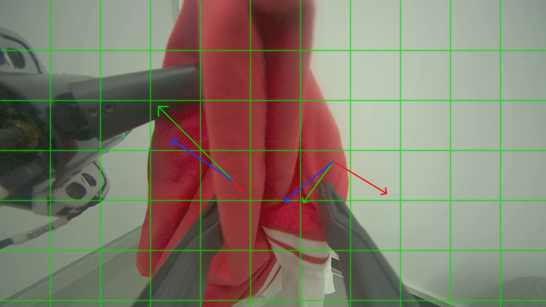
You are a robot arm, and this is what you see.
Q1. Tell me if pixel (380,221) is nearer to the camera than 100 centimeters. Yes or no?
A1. Yes.

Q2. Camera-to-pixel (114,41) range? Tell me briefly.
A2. Pixel (114,41) is at a depth of 59.7 centimeters.

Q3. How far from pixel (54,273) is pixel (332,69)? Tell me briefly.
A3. Taking depth into account, pixel (332,69) and pixel (54,273) are 97.6 centimeters apart.

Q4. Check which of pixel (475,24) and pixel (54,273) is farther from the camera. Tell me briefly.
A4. Between pixel (475,24) and pixel (54,273), the more distant from the lens is pixel (54,273).

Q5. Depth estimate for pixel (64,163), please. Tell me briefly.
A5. The distance between the lens and pixel (64,163) is 11.3 centimeters.

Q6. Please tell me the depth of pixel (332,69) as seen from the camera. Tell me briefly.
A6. Pixel (332,69) sits 51.9 centimeters from the camera.

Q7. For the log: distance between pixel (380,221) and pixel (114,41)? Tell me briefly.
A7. The actual distance between pixel (380,221) and pixel (114,41) is close to 92.1 centimeters.

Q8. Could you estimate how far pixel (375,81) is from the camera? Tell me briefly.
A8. Pixel (375,81) sits 47.7 centimeters from the camera.

